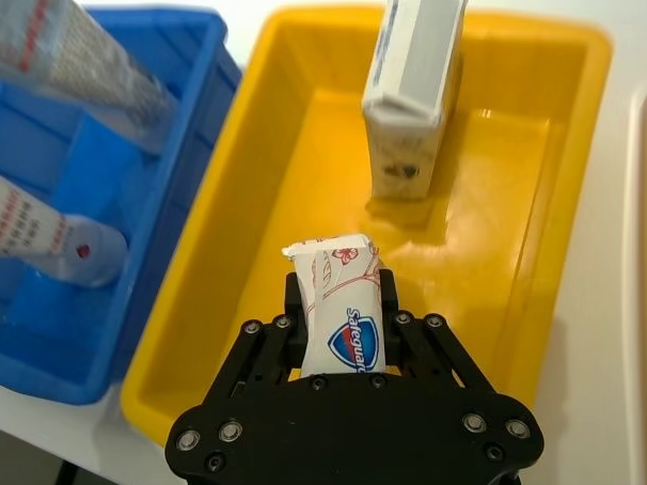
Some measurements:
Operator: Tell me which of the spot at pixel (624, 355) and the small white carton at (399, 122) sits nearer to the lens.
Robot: The small white carton at (399, 122).
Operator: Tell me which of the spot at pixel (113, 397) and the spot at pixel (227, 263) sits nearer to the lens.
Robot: The spot at pixel (227, 263).
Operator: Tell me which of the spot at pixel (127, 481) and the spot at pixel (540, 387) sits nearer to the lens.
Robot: The spot at pixel (540, 387).
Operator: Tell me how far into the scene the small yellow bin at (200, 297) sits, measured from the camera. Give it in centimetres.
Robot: Looks like 23.6 cm.
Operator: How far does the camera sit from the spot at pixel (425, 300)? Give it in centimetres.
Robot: Around 24.9 cm.
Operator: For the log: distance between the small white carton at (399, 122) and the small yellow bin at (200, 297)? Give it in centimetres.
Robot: Roughly 14.5 cm.
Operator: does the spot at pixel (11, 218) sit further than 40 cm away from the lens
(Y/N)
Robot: N
